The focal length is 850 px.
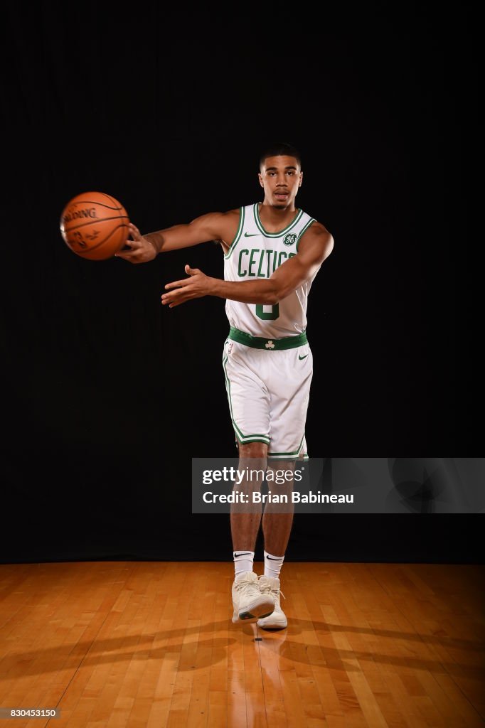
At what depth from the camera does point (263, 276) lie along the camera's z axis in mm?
3494

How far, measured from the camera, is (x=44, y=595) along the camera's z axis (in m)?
3.84

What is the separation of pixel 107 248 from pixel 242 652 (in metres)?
1.52

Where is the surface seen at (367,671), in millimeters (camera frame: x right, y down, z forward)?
(423, 1042, 2871)

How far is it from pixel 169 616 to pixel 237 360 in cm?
110

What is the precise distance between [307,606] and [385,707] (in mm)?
1114

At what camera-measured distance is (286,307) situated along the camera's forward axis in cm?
353

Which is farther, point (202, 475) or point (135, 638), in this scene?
point (202, 475)

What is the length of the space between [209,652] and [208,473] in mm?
1628

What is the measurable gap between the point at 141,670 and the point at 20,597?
1.16m

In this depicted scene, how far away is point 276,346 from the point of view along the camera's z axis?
139 inches

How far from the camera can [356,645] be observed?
3139mm

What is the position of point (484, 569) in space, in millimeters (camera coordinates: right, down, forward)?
(1258, 1065, 4402)

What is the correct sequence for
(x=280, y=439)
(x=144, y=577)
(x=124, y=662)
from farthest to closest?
(x=144, y=577), (x=280, y=439), (x=124, y=662)

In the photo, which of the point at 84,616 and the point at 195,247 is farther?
the point at 195,247

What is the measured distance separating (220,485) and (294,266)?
5.66 feet

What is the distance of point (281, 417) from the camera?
11.6 ft

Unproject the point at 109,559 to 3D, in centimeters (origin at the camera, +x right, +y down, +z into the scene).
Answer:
(-71, 104, 451)

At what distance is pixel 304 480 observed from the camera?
15.2 feet

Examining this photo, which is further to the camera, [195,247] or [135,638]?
[195,247]

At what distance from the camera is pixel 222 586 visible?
4023 mm

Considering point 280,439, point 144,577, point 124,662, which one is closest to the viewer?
point 124,662

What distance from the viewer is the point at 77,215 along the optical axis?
2.92 metres
